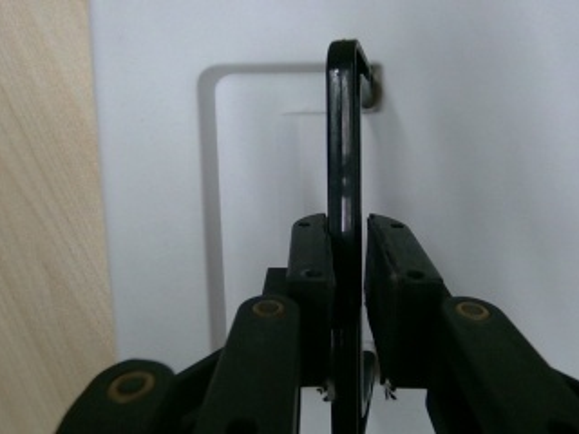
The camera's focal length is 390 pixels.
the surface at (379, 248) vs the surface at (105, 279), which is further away The surface at (105, 279).
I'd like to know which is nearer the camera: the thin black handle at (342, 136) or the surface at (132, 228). The thin black handle at (342, 136).
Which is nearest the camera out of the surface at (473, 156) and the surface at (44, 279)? The surface at (473, 156).
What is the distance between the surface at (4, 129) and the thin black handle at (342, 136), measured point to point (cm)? ~13.6 cm.
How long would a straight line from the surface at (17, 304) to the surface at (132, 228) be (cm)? ~6.8 cm.
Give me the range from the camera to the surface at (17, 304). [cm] ~16.1 cm.
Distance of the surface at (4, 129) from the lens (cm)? ~15.2 cm.
